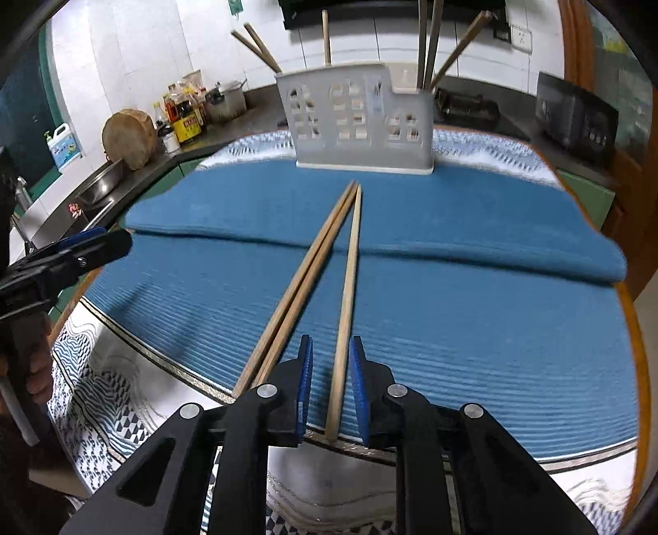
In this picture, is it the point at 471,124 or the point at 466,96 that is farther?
the point at 466,96

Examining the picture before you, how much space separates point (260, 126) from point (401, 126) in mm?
656

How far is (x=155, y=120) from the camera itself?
0.769 metres

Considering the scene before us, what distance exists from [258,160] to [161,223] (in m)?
0.197

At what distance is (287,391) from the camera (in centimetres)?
8.3

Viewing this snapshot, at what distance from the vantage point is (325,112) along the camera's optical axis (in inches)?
10.15

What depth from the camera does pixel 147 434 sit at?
0.126 m

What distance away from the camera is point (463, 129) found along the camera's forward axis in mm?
487

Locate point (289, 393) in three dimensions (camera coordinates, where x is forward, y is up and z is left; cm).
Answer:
(8.2, -4.0, 1.3)

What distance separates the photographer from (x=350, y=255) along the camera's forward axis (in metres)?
0.202

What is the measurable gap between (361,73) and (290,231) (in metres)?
0.191

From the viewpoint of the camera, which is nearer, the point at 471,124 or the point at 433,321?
the point at 433,321

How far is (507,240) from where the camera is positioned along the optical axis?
0.179 metres

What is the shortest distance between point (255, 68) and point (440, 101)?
2.860ft

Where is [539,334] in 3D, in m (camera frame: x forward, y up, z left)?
(0.132, -0.039, -0.152)

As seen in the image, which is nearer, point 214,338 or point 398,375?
point 398,375

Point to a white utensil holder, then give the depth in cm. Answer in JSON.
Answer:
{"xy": [362, 119], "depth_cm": 25.0}

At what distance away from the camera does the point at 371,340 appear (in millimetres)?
159
